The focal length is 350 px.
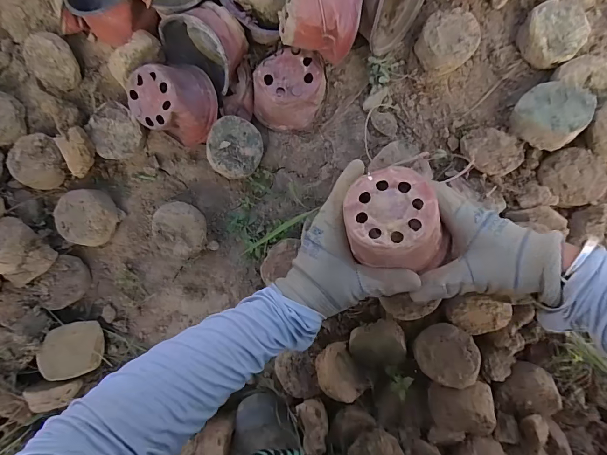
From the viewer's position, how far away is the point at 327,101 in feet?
1.50

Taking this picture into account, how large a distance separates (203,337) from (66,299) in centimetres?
29.6

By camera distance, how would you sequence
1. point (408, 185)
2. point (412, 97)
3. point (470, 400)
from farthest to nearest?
point (412, 97), point (470, 400), point (408, 185)

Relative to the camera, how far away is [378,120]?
17.55 inches

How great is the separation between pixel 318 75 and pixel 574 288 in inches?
12.35

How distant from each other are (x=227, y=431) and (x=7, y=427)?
0.961ft

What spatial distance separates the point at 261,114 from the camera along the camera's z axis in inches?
17.81

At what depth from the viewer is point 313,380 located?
18.22 inches

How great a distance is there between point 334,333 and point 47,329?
0.39m

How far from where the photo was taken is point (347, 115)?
46.0 cm

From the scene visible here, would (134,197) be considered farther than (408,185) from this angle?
Yes

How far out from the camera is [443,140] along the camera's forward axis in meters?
0.46

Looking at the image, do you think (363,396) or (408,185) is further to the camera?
(363,396)

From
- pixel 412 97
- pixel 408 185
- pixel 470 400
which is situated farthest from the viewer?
pixel 412 97

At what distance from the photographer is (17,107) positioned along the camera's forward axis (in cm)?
44.5

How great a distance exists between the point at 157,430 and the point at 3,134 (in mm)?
439

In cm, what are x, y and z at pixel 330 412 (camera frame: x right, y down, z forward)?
(3.5, 25.4, 48.0)

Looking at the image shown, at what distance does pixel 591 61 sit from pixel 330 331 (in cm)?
46.5

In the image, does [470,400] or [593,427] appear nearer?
[470,400]

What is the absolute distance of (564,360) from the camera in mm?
445

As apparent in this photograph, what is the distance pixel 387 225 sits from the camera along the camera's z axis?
0.898ft

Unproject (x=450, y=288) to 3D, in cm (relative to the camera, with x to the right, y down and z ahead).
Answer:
(12.4, 5.2, 30.4)

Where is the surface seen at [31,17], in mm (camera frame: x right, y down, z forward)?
(-376, -290, 453)
